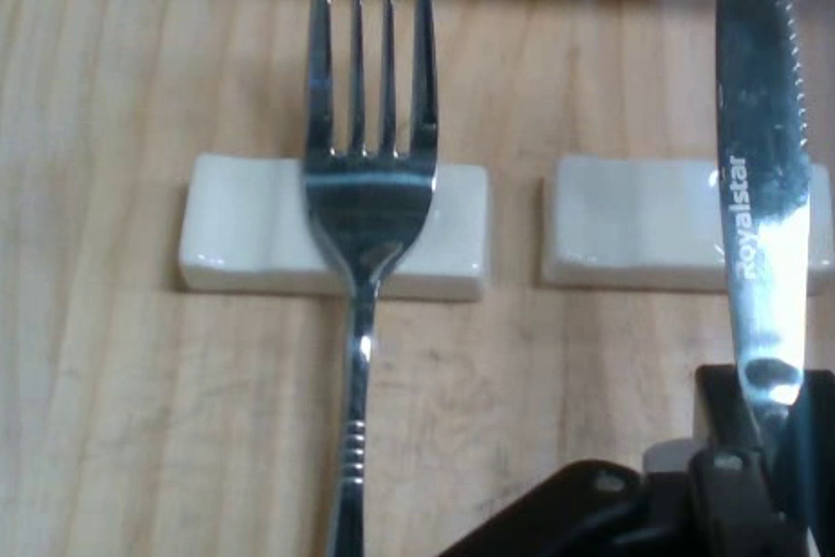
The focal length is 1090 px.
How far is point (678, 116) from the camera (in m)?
0.310
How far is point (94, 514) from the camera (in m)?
0.259
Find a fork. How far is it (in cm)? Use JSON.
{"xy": [365, 210], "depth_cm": 26.9}
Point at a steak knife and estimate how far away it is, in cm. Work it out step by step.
Location: (758, 163)
Opposite edges: (718, 135), (805, 132)
Apparent size = √((805 − 718)² + (135 − 132)²) = 87 px
Physical size ≈ 1.4 cm
Distance from the camera = focal length × physical size ÷ apparent size = 1090 × 1.4 ÷ 87 = 17.5 cm
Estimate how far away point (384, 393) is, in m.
0.275
